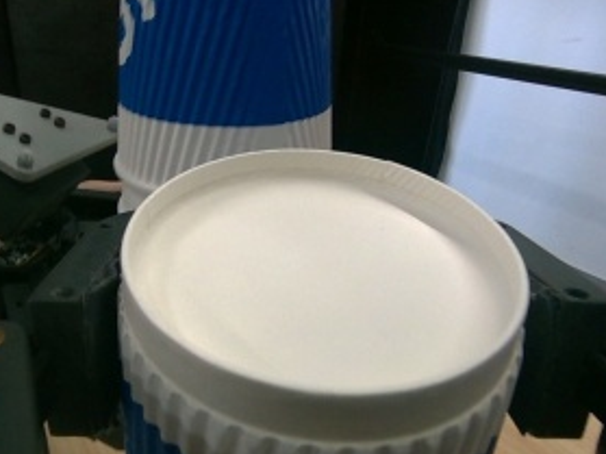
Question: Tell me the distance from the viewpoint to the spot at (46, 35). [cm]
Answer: 107.2 cm

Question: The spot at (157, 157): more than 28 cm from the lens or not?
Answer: No

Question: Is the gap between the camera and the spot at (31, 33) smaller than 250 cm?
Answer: Yes

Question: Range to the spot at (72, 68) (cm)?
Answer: 113.9 cm

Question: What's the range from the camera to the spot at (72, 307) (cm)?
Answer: 6.5 cm

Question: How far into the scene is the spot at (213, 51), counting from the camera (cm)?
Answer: 13.7 cm

